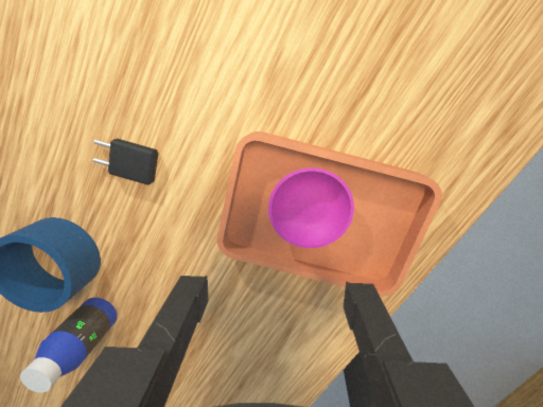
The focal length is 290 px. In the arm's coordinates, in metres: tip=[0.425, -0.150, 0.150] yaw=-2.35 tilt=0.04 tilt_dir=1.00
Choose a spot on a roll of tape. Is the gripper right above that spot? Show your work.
Roll of tape: at (33, 278)
Spot straight below the gripper: (284, 210)
Gap right in the image ≈ -0.286 m
Gap up in the image ≈ -0.097 m
Image right, in the arm's axes = (cos(yaw), sin(yaw)) = (cos(-2.35), sin(-2.35)) = (-0.703, -0.711)
Image up, in the arm's axes = (-sin(yaw), cos(yaw)) = (0.711, -0.703)
Move = gap right × image right + gap up × image up = -0.286 × (-0.703, -0.711) + (-0.097) × (0.711, -0.703) = (0.132, 0.272) m
New position = tip + move = (0.425, -0.150) + (0.132, 0.272) = (0.557, 0.122) m
Distance to move = √(0.132² + 0.272²) = 0.302 m
Lined up (within 0.02 m)? 0.302 ≥ 0.02, so no
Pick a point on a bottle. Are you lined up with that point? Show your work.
Bottle: at (69, 343)
Spot straight below the gripper: (284, 210)
Gap right in the image ≈ -0.212 m
Gap up in the image ≈ -0.137 m
Image right, in the arm's axes = (cos(yaw), sin(yaw)) = (cos(-2.35), sin(-2.35)) = (-0.703, -0.711)
Image up, in the arm's axes = (-sin(yaw), cos(yaw)) = (0.711, -0.703)
Move = gap right × image right + gap up × image up = -0.212 × (-0.703, -0.711) + (-0.137) × (0.711, -0.703) = (0.052, 0.247) m
New position = tip + move = (0.425, -0.150) + (0.052, 0.247) = (0.477, 0.097) m
Distance to move = √(0.052² + 0.247²) = 0.252 m
Lined up (within 0.02 m)? 0.252 ≥ 0.02, so no
